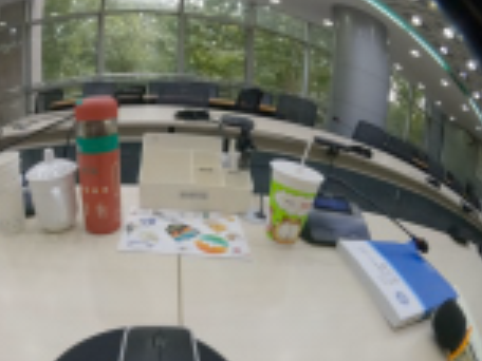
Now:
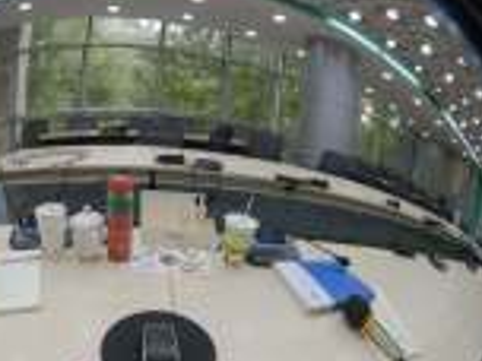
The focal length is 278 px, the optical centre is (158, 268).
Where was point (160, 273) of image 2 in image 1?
[164, 254]
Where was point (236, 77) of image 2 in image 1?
[261, 48]
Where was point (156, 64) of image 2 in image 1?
[178, 34]
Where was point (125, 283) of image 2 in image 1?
[102, 270]
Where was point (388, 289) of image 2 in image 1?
[458, 286]
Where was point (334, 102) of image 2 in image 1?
[366, 73]
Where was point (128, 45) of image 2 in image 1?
[144, 11]
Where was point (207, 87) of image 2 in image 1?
[232, 58]
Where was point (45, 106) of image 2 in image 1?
[64, 77]
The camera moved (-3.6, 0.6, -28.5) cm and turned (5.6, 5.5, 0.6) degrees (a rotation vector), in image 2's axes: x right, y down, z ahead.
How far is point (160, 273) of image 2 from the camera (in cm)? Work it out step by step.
Match in image 1: (164, 254)
Lens distortion: small
With the camera's turn undone = (164, 254) rotated by (-5.6, -5.5, -0.6) degrees = (137, 281)
Shift in x = 137 − 160 = -23 px
Pixels from centre = 137 − 158 = -21 px
Depth = (focal length × move right − pixels from centre × move ahead) / shift = (278 × (-3.6) − (-21) × (-28.5)) / (-23) = (-1000.8 − 598.5) / (-23) = -1599.3 / (-23) = 69.5 cm
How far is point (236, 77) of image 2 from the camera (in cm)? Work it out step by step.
Match in image 1: (261, 48)
Lens distortion: too large to triangulate
Depth ≈ 425.9 cm
